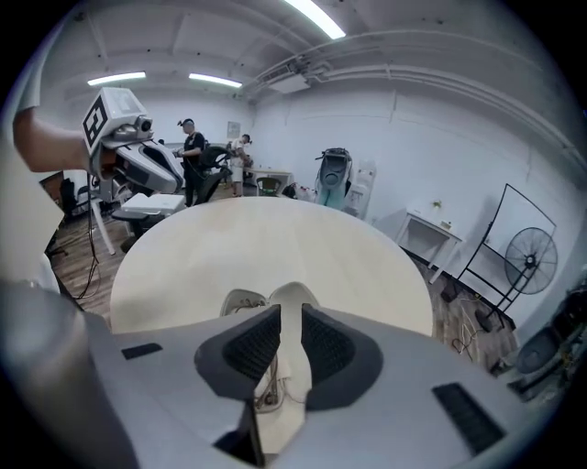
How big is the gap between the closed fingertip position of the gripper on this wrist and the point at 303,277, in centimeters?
20.9

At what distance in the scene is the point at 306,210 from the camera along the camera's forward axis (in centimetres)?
73.4

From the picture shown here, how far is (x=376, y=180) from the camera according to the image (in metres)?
2.053

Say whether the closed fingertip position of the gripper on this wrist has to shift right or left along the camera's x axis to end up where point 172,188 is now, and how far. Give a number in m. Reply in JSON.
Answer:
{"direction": "left", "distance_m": 0.150}

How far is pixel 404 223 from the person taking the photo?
1.521 m

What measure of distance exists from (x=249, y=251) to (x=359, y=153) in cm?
264.9

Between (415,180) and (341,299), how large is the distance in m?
2.441

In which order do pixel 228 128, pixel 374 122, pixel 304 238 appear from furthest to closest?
1. pixel 228 128
2. pixel 374 122
3. pixel 304 238

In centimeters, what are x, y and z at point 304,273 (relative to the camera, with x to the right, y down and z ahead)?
(2.7, 8.3, 32.1)

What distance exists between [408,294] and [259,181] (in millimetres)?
2821

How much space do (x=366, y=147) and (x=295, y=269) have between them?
2.653m

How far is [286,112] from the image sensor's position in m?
2.834

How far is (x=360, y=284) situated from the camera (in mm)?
309

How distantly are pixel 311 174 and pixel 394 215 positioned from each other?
1902mm

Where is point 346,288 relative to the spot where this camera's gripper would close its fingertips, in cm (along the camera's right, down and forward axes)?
(12.7, 6.1, 18.9)

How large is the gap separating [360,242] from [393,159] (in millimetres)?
2235

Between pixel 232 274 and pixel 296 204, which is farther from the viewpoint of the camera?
pixel 296 204

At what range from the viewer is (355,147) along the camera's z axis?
6.916 feet

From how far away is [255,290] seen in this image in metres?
0.260

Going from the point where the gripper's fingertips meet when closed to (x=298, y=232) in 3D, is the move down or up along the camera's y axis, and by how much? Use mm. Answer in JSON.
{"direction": "up", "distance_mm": 75}

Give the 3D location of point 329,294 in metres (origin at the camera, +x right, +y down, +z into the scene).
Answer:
(0.076, 0.119, 0.275)

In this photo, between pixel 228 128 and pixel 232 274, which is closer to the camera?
pixel 232 274

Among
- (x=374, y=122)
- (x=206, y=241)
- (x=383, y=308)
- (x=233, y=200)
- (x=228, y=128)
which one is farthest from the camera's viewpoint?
(x=228, y=128)

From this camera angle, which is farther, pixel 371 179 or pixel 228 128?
pixel 228 128

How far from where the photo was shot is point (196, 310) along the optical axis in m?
0.198

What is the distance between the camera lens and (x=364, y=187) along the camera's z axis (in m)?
2.063

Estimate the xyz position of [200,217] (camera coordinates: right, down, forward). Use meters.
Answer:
(-0.379, -0.084, 0.498)
